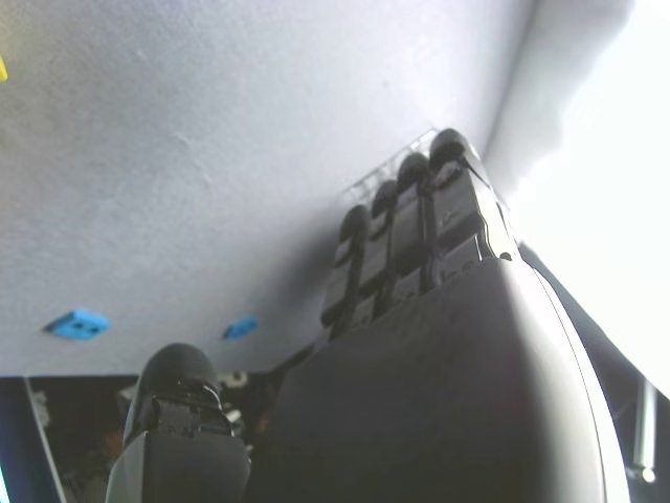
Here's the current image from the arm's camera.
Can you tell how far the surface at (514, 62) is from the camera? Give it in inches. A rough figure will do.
Maybe 15 in.

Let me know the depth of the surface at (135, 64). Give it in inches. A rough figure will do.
7 in from the camera.

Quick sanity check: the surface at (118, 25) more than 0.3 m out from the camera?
no

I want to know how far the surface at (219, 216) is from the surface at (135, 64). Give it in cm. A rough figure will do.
Around 14 cm.

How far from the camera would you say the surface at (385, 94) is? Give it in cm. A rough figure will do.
About 30 cm.

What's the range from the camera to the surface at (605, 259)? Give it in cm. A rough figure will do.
Roughly 49 cm.

